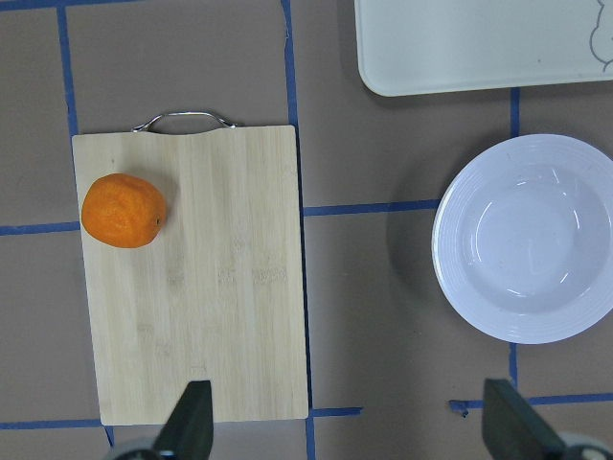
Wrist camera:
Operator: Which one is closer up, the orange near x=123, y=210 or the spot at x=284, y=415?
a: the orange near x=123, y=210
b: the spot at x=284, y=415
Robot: a
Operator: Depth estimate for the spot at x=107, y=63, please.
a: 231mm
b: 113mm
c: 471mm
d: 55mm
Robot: c
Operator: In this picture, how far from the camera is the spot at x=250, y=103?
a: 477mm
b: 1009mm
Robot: a
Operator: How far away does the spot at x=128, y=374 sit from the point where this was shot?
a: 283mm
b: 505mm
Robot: b
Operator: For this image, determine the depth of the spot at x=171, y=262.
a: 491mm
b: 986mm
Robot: a
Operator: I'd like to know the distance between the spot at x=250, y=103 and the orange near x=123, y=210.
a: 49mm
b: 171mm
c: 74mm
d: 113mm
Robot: b
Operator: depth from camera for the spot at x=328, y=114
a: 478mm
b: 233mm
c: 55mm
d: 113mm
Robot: a
